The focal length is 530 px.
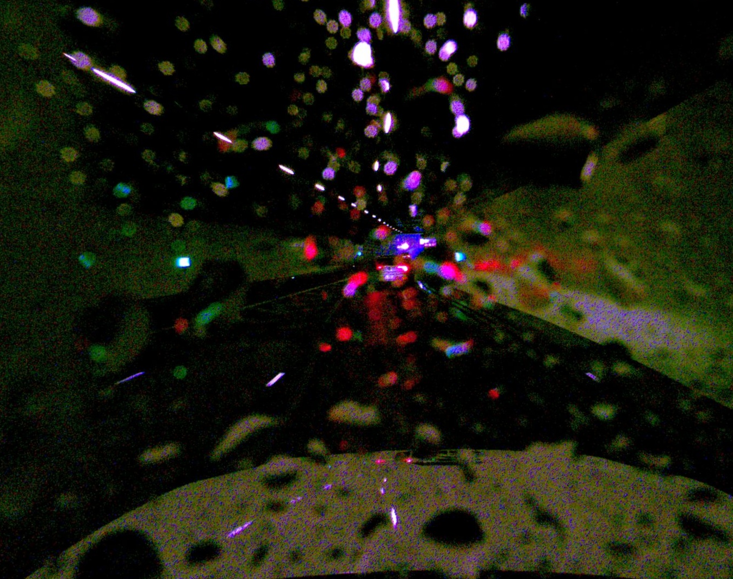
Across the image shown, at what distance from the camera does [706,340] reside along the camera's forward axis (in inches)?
191

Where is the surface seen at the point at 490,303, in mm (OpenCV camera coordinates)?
(3706, 380, 15082)

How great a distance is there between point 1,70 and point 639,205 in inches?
248

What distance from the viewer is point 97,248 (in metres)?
3.42

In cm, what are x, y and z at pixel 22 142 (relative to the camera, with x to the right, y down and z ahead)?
(-176, -77, 295)

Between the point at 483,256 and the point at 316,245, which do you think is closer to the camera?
the point at 483,256

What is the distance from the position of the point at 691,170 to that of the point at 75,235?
536cm

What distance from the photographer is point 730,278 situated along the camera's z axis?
173 inches

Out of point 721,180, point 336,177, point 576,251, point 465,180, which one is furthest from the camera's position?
point 336,177

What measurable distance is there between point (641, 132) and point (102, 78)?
5.74 metres

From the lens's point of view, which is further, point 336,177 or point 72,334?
point 336,177

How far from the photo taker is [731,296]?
4412 millimetres

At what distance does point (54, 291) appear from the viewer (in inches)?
125

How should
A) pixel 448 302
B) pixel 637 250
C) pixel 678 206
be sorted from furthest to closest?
pixel 448 302 > pixel 637 250 > pixel 678 206

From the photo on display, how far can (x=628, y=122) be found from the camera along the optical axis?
6.39m

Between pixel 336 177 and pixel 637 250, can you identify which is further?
pixel 336 177

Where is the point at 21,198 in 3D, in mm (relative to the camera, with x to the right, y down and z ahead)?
(-1754, -482, 2955)

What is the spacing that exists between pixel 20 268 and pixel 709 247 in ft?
17.6

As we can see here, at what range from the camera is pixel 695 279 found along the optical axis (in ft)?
16.5

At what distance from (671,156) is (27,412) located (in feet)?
19.6

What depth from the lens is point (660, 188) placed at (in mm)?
5613

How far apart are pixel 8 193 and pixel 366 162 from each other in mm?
17696

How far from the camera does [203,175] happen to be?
901 inches
